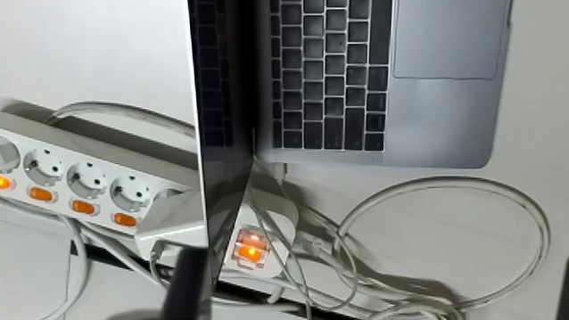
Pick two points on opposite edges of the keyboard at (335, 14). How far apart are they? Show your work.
Real size ~ 9.8 cm
Edge pixels: (271, 14), (391, 14)
Size in the image = 391 - 271 = 120 px
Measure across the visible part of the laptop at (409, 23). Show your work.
Real size ~ 20.8 cm
Edge pixels: (254, 23), (508, 23)
Size in the image = 508 - 254 = 254 px
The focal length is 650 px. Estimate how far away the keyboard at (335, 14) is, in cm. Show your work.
Distance = focal length * real size / size in the image = 650 * 9.8 / 120 = 53.1 cm
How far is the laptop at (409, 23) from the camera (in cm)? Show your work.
Distance = focal length * real size / size in the image = 650 * 20.8 / 254 = 53.2 cm
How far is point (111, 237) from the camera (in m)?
0.685
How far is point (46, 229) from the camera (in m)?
0.704
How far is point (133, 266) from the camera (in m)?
0.701
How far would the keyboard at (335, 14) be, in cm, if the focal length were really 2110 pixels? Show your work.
Distance = focal length * real size / size in the image = 2110 * 9.8 / 120 = 172.3 cm
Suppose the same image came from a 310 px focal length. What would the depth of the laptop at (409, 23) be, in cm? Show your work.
Distance = focal length * real size / size in the image = 310 * 20.8 / 254 = 25.4 cm
